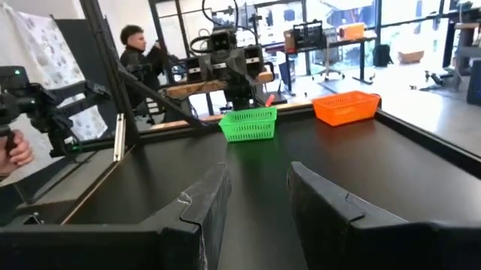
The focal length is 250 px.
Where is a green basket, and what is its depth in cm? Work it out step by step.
Pixel: (248, 124)
Endpoints: (221, 127), (274, 122)
Apparent size = √((274 - 221)² + (127 - 122)²) = 53 px
Actual size ≈ 13.7 cm
Distance from the camera = focal length × actual size / apparent size = 250 × 13.7 / 53 = 64.6 cm
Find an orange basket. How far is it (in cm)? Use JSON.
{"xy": [344, 108], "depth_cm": 64.5}
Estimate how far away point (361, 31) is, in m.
3.296
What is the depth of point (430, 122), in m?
2.357
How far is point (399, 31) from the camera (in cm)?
366.9
